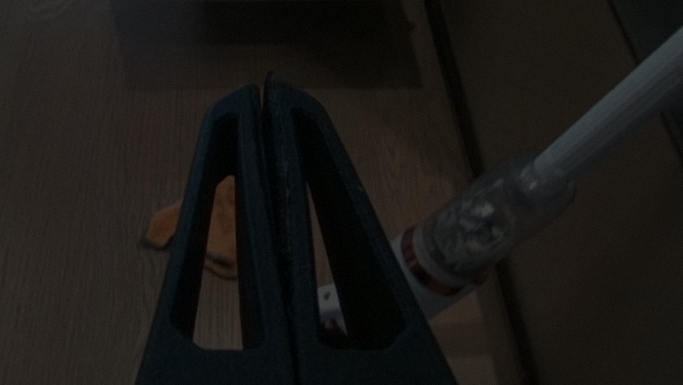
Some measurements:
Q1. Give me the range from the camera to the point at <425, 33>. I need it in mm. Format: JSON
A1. {"result_mm": 1222}

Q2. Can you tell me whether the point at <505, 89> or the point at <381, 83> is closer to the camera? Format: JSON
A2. {"result": "point at <505, 89>"}

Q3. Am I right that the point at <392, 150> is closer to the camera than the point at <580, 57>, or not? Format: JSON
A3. {"result": false}

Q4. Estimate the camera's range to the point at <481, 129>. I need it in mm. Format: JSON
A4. {"result_mm": 1028}

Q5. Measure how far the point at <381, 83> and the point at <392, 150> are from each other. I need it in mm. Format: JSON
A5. {"result_mm": 124}

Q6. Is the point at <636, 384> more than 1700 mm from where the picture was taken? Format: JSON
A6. {"result": false}

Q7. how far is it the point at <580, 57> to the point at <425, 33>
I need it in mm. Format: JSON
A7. {"result_mm": 470}

